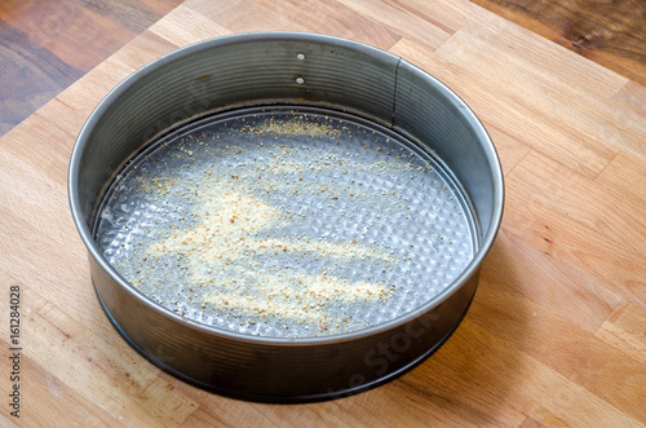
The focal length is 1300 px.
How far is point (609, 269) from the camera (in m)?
0.768
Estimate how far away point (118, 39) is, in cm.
90.0
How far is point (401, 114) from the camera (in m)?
0.819
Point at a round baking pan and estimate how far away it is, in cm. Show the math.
Position in the image: (286, 215)
Endpoints: (72, 203), (499, 223)
Size in pixels = √((499 − 72)² + (223 − 203)²) = 427 px
True size ≈ 25.5 cm
Distance = focal length × true size / size in pixels = 1300 × 25.5 / 427 = 77.6 cm
